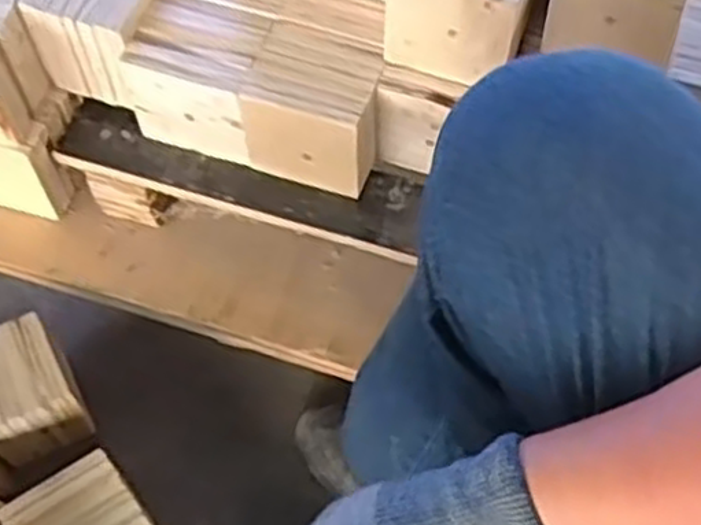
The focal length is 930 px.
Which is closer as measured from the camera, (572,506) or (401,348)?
(572,506)

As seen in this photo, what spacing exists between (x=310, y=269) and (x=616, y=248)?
15.80 inches

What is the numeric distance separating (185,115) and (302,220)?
0.384 ft

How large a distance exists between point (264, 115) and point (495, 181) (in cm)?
28.6

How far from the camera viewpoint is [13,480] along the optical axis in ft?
2.83

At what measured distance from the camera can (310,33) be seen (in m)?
0.72

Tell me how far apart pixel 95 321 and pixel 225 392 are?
137 mm

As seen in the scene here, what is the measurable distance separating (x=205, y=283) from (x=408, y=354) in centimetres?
21.8

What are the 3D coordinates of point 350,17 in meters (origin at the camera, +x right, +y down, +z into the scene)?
(0.002, -0.186, 0.724)

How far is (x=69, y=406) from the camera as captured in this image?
2.715 ft

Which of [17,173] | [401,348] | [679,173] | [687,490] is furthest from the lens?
[17,173]

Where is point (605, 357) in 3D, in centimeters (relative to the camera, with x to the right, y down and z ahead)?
(12.1, 4.5, 42.9)

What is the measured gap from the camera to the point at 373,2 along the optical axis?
2.380 feet

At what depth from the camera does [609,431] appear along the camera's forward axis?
392 mm

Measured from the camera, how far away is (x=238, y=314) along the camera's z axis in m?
0.78

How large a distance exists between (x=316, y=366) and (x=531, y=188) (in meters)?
0.36

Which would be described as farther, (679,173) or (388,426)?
(388,426)

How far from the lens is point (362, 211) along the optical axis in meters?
0.75

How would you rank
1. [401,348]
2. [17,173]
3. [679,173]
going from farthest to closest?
[17,173]
[401,348]
[679,173]

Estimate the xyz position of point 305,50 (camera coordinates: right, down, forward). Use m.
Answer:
(-0.032, -0.158, 0.712)

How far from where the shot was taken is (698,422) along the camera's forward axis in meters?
0.36

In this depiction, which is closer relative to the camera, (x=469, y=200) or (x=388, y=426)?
(x=469, y=200)

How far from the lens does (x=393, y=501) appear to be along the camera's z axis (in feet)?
1.37
